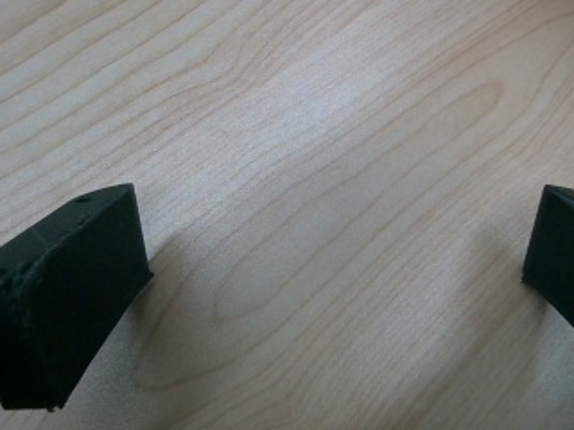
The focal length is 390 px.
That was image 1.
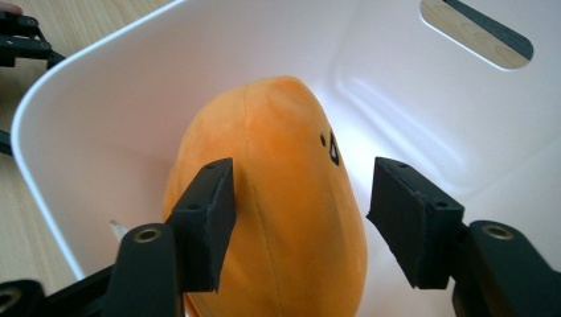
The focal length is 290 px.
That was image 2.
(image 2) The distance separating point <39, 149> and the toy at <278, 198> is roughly 99 mm.
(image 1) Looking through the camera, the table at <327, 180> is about 109 mm away.
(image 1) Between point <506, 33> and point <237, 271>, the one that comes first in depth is point <237, 271>.
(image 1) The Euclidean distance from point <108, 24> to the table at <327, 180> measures 93 mm.
